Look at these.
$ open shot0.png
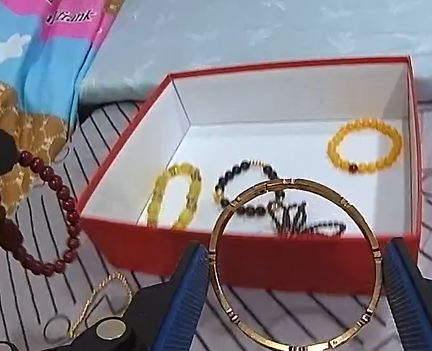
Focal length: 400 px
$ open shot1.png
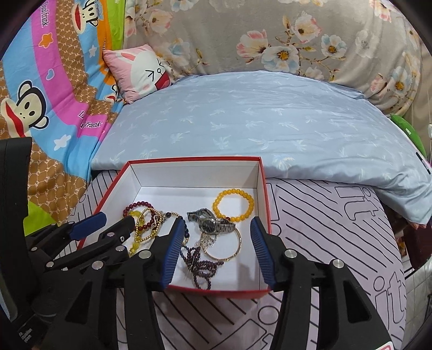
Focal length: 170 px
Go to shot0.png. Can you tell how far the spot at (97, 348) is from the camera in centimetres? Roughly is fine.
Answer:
8 centimetres
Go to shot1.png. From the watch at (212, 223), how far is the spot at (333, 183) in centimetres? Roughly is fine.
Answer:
24 centimetres
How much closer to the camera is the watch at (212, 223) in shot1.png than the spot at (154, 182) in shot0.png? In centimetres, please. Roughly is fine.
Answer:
15 centimetres
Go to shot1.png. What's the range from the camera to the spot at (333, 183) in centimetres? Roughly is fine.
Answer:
27 centimetres
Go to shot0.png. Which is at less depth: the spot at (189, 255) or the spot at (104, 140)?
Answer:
the spot at (189, 255)
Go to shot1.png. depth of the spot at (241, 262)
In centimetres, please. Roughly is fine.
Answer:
19 centimetres
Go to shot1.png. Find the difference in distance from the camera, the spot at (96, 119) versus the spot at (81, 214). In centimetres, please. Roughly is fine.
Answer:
18 centimetres
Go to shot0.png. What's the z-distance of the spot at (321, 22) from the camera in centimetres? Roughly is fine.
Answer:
44 centimetres
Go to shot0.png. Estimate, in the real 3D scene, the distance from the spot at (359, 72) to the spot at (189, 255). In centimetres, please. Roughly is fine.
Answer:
26 centimetres
